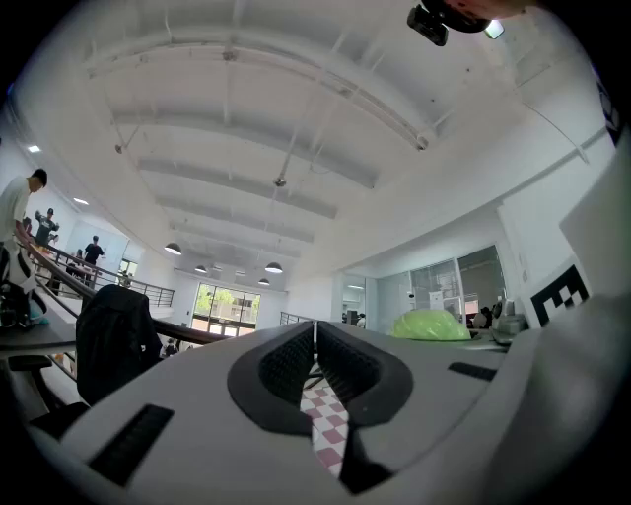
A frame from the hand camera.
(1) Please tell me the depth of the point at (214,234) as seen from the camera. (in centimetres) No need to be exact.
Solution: about 467 centimetres
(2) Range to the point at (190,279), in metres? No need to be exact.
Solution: about 5.64 metres
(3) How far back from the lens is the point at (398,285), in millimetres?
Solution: about 3841 millimetres
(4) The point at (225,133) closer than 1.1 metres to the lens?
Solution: no
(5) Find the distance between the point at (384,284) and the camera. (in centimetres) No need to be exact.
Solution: about 429 centimetres
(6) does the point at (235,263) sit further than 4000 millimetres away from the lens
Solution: yes
